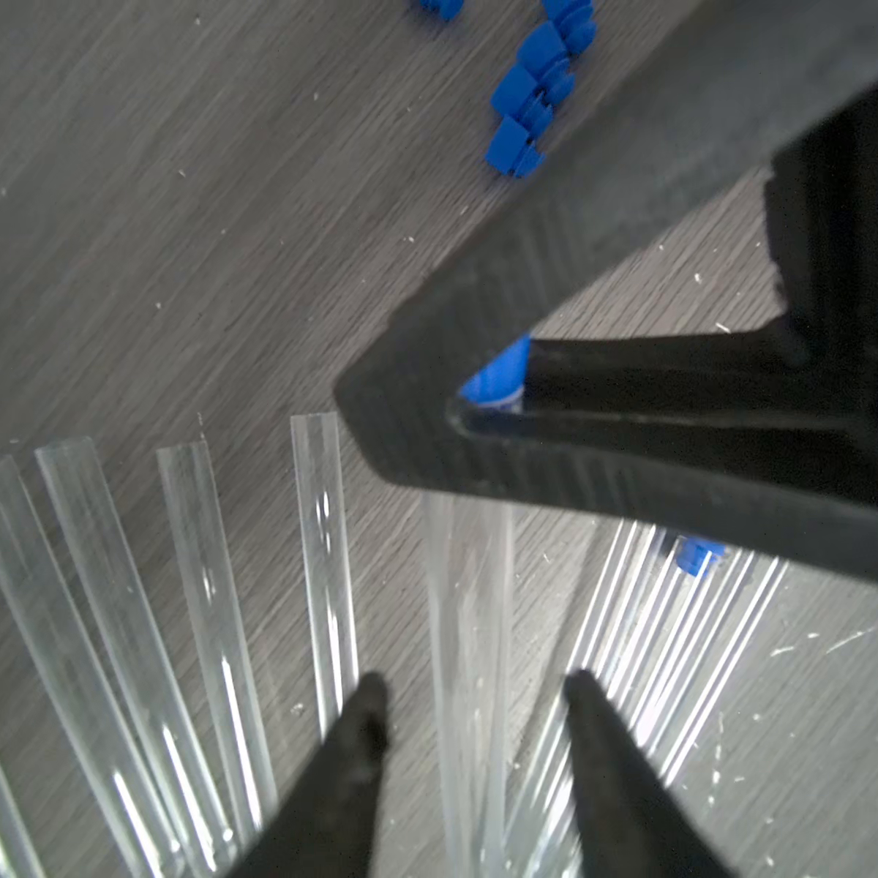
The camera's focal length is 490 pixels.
- remaining gripper advance to the test tube at (71,467): 8.6 centimeters
